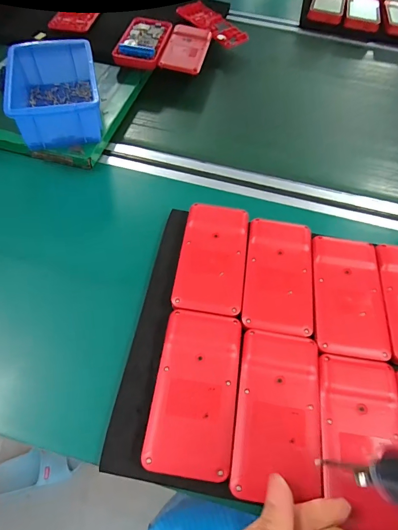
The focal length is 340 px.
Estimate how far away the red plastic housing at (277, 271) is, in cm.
31.9
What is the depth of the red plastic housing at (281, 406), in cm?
25.6
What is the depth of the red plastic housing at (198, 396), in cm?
26.2
